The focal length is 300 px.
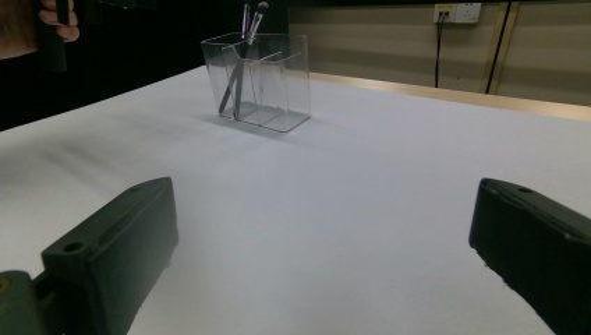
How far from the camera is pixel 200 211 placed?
0.851 ft

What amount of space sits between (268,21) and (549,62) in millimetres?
1090

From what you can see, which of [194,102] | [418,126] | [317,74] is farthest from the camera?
[317,74]

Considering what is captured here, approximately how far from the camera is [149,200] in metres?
0.071

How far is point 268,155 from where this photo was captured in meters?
0.326

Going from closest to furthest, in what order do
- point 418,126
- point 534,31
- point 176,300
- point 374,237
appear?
point 176,300 → point 374,237 → point 418,126 → point 534,31

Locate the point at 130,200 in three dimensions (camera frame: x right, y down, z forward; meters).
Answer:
(-0.038, 0.008, 0.070)

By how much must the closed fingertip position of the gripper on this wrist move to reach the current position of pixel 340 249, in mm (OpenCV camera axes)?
(23, 51, 98)

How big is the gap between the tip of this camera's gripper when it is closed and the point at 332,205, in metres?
0.140

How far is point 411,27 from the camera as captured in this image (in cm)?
135.1

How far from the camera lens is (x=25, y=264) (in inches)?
8.96

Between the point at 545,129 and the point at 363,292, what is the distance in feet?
0.919

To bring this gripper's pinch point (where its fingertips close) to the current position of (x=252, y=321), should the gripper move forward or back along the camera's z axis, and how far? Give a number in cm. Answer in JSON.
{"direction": "forward", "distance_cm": 6.1}

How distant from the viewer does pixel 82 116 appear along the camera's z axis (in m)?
0.487

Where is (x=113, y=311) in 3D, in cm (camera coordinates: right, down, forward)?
(-3.5, 2.8, 5.8)

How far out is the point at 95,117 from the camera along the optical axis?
47.7 centimetres

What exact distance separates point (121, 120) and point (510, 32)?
1.394m

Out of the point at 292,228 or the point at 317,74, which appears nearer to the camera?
the point at 292,228

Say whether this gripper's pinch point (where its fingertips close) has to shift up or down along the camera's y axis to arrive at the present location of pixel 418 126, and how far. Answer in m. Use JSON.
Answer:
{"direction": "up", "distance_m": 0.053}

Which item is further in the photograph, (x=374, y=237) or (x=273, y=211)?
(x=273, y=211)

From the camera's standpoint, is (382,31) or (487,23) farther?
(382,31)

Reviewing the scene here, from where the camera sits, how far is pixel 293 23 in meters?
1.674

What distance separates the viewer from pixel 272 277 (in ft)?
0.646

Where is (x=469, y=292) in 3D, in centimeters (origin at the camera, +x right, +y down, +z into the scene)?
(10.0, 7.2, 17.3)

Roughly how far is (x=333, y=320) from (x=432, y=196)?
0.134 metres

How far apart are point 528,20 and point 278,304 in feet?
4.748
